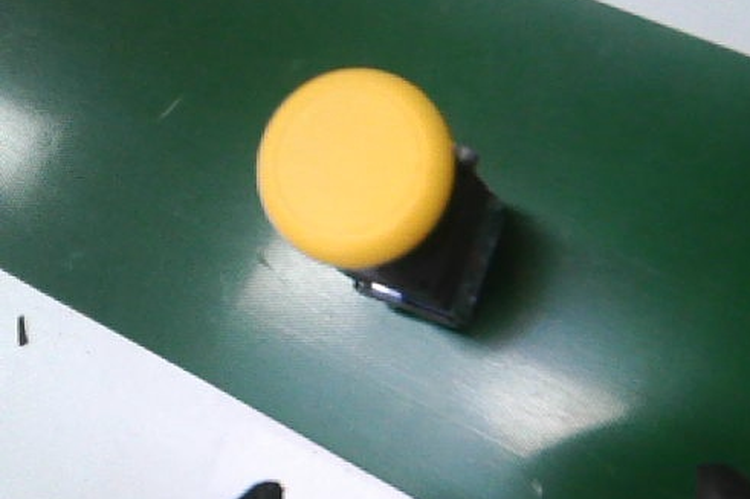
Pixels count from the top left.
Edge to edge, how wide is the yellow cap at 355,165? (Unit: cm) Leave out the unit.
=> 3.4
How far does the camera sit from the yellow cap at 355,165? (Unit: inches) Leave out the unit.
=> 5.0
